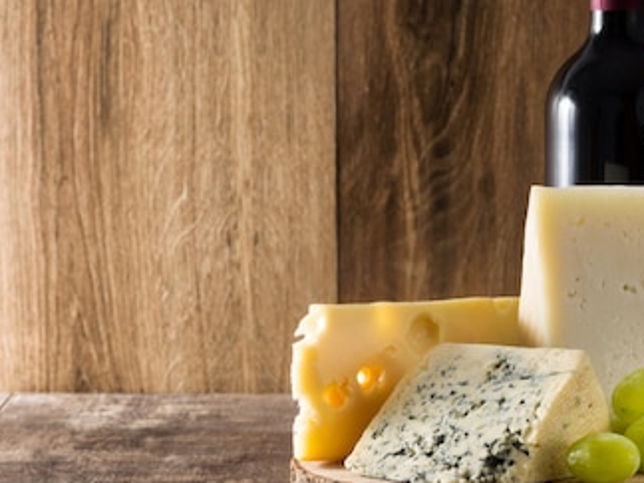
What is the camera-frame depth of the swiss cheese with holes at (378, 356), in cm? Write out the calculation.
Edge pixels: (293, 342), (523, 342)
Actual span parallel to the image plane: about 14.3 cm
Span in the image = 523 - 293 = 230 px
Focal length: about 1750 px
Distance = focal length * actual span / span in the image = 1750 * 14.3 / 230 = 108.8 cm
